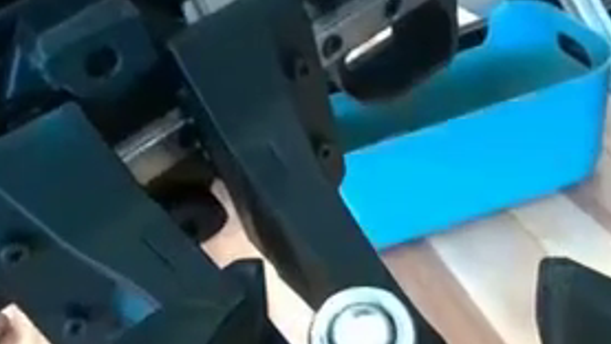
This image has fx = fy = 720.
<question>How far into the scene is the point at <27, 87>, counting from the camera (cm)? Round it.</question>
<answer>~15 cm</answer>
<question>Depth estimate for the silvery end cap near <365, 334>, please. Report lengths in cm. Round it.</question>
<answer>~10 cm</answer>
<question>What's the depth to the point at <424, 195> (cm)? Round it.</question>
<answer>~41 cm</answer>
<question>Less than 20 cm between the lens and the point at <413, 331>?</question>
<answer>yes</answer>
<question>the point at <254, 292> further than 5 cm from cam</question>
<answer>yes</answer>
